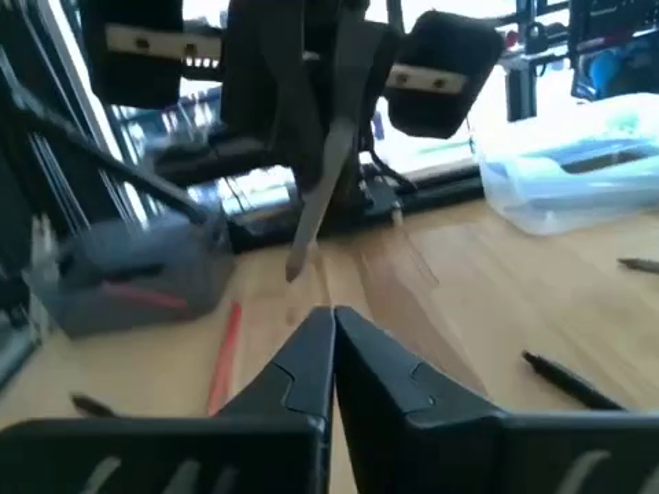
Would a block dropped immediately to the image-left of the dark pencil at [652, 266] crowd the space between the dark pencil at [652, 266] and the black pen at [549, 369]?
yes
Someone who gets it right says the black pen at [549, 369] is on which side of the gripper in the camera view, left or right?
right
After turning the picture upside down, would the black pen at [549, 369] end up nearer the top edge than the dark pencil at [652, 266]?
yes
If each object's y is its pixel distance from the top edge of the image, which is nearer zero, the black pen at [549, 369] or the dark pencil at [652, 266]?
the dark pencil
